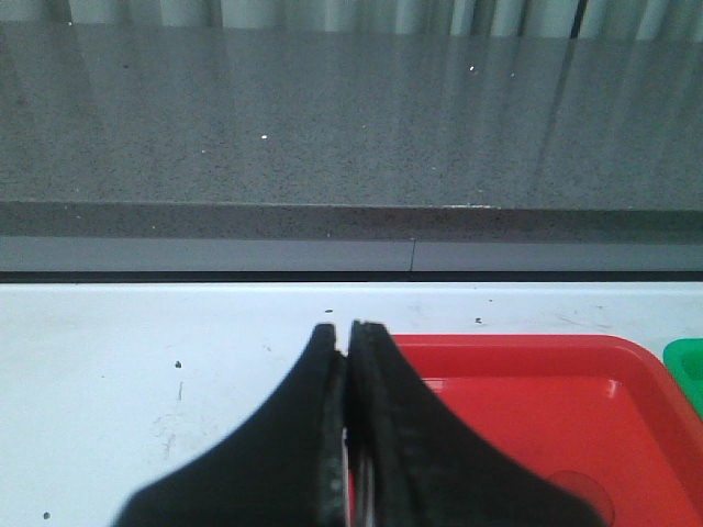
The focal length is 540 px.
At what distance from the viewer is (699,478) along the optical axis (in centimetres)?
37.3

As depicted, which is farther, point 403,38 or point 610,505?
point 403,38

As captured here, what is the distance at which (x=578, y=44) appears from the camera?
1.043 m

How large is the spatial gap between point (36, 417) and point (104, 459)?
0.242 feet

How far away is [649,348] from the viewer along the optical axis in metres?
0.503

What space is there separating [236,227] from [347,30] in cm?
68.4

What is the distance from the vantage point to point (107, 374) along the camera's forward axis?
0.456 meters

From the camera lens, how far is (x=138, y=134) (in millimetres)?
631

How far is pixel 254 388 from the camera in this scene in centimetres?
44.9

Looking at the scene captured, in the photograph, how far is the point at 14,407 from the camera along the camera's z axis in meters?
0.426

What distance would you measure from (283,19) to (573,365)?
2.827 feet

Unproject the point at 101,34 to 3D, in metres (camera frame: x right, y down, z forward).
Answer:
(-0.449, -0.366, 0.971)

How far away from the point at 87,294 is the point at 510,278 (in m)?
0.438

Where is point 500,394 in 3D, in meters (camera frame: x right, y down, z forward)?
(0.123, 0.129, 0.450)

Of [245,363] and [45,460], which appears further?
[245,363]

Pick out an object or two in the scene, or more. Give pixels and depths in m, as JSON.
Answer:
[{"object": "red tray", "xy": [516, 396], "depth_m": 0.450}]

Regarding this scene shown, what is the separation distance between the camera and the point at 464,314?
53.5cm

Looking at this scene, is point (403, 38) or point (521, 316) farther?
point (403, 38)
